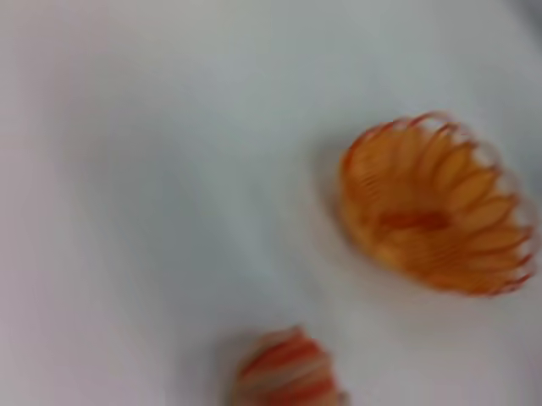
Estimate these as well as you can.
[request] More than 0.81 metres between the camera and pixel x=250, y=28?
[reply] no
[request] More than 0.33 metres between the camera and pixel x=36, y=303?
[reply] no
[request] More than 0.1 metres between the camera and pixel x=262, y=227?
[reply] yes
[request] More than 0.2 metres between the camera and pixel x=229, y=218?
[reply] yes
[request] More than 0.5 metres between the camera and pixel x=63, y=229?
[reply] no
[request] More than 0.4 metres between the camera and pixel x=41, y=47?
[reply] no
